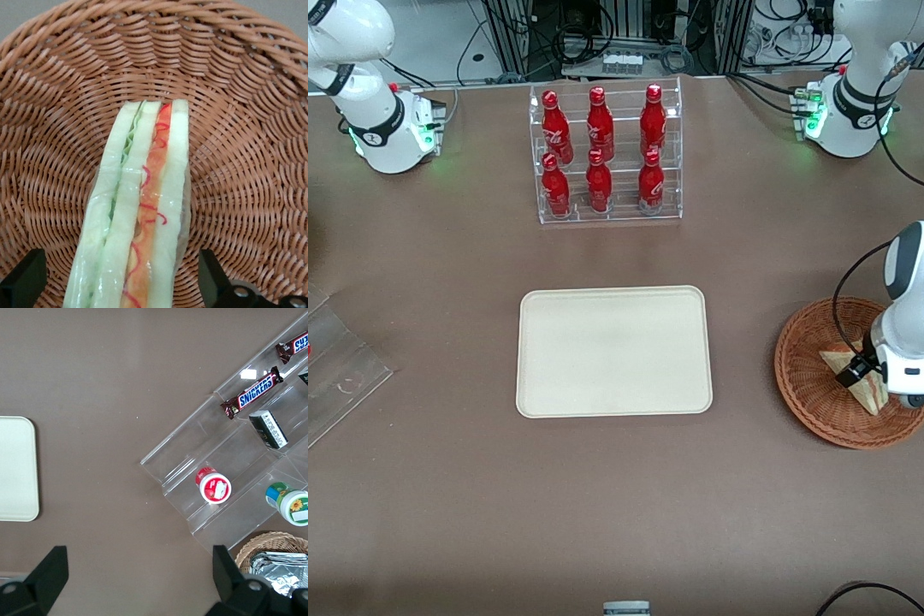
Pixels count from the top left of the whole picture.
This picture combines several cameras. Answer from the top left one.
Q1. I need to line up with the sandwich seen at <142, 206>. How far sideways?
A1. 0.011 m right

